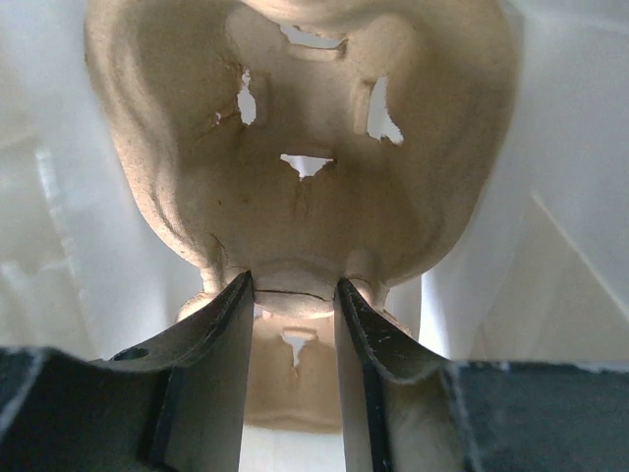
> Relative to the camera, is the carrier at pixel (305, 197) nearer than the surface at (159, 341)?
no
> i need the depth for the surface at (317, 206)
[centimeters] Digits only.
14.1
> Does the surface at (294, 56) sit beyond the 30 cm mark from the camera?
no
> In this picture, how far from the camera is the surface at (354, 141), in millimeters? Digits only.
142
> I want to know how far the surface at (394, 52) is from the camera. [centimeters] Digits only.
11.5
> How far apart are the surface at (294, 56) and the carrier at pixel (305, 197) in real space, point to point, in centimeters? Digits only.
4.8
